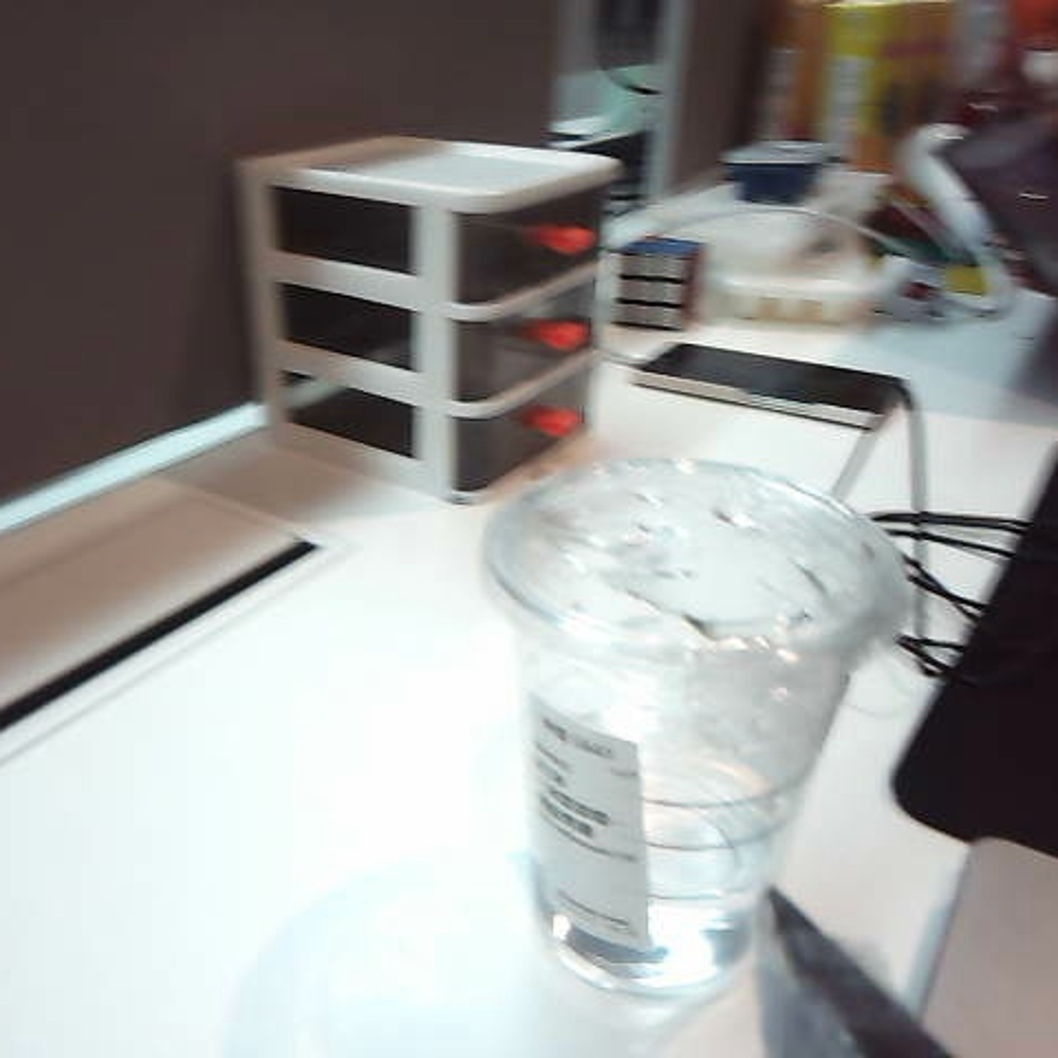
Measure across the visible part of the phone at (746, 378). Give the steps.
Real size ≈ 15.9 cm
Edge pixels: (651, 361), (894, 405)
Apparent size = √((894 − 651)² + (405 − 361)²) = 247 px
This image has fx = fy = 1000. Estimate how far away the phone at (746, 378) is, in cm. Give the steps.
Depth = focal length × real size / apparent size = 1000 × 15.9 / 247 = 64.4 cm
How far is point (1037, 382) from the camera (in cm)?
67.3
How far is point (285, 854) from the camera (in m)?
0.310
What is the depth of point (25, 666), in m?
0.399
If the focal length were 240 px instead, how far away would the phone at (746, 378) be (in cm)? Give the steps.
Depth = focal length × real size / apparent size = 240 × 15.9 / 247 = 15.4 cm
